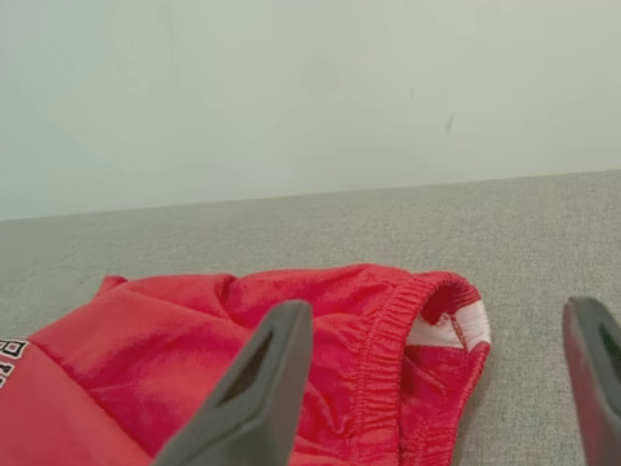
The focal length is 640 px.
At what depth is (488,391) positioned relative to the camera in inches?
9.79

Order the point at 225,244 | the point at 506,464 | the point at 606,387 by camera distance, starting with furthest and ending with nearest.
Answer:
the point at 225,244, the point at 506,464, the point at 606,387

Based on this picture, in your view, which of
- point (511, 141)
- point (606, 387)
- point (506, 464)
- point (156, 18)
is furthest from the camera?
point (156, 18)

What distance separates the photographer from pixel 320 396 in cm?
24.3

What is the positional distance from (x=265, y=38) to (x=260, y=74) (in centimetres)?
3.7

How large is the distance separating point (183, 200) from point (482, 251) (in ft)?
1.656

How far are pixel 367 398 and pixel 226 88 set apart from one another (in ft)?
1.740

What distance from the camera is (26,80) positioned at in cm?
80.6

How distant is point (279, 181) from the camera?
0.740 meters

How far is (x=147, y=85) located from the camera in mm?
750

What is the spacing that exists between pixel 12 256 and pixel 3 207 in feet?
1.297

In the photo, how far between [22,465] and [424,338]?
0.155 meters

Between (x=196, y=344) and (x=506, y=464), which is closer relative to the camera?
(x=506, y=464)

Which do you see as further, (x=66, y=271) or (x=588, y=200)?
(x=66, y=271)

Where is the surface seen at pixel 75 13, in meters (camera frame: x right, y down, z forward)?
(-0.234, -0.223, 0.746)

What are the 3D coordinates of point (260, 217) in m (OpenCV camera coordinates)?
(-0.035, -0.011, 0.491)

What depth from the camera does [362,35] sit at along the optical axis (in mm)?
635

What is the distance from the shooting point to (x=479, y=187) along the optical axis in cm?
45.9

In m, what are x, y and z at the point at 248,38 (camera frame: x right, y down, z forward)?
(-0.057, -0.192, 0.682)

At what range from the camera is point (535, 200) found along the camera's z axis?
1.342 ft

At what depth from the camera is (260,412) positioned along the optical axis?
86 millimetres

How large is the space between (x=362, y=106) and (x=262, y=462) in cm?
60.5

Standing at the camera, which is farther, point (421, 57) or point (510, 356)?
point (421, 57)
